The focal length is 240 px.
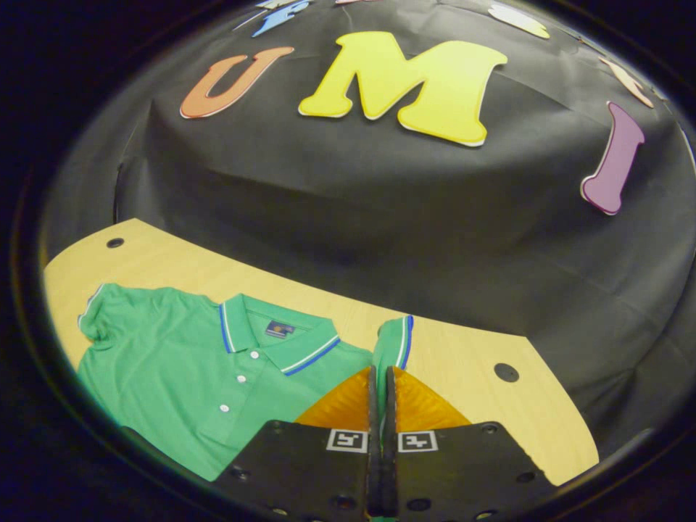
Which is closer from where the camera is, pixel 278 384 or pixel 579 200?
pixel 278 384

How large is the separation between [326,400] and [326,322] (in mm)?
242

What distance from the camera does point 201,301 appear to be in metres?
0.306

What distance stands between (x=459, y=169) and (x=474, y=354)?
0.358m

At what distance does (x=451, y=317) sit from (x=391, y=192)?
31.6 cm

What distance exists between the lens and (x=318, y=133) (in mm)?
362

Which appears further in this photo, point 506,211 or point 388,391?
point 506,211

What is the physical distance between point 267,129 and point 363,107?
0.197m

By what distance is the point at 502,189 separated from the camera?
303 mm

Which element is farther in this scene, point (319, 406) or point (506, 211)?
point (506, 211)

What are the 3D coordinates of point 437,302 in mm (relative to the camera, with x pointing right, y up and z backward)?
(180, -97, -440)

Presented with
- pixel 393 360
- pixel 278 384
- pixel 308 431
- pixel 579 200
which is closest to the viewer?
pixel 308 431

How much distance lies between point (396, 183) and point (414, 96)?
0.189 m

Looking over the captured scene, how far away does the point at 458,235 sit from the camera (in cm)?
36.9

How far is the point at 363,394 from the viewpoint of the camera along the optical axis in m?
0.103

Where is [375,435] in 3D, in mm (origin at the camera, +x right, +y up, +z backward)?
(7, -75, -65)

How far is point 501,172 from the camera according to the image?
0.288 metres

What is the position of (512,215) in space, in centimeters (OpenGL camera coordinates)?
(27.7, 9.3, -31.8)

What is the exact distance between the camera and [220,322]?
10.91 inches

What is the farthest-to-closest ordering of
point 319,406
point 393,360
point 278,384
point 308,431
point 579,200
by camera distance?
point 579,200 → point 278,384 → point 393,360 → point 319,406 → point 308,431

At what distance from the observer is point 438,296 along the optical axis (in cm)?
43.2

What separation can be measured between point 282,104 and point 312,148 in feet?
0.502

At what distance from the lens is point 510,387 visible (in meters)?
0.251
